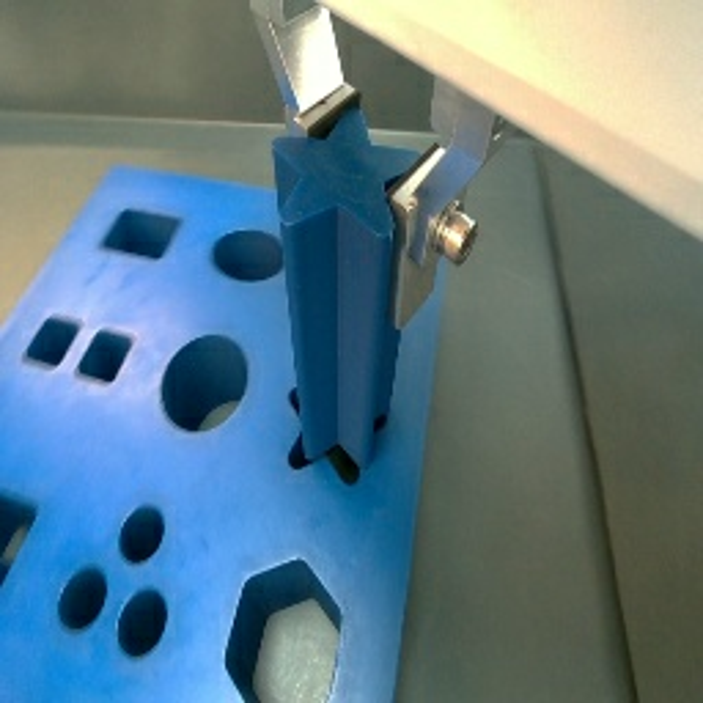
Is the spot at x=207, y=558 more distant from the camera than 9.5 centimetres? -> yes
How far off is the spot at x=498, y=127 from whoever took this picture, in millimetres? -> From where the picture was taken, the spot at x=498, y=127 is about 93 millimetres away.
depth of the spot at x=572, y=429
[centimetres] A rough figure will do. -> The distance from the camera to the spot at x=572, y=429 is 25 centimetres.
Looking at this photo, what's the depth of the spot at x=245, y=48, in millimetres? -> The range from the camera to the spot at x=245, y=48 is 359 millimetres.
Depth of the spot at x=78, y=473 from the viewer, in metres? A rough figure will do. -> Seen from the camera, the spot at x=78, y=473 lies at a depth of 0.19 metres.
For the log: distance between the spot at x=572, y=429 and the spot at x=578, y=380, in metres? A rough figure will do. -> Going straight from the spot at x=572, y=429 to the spot at x=578, y=380 covers 0.03 metres.
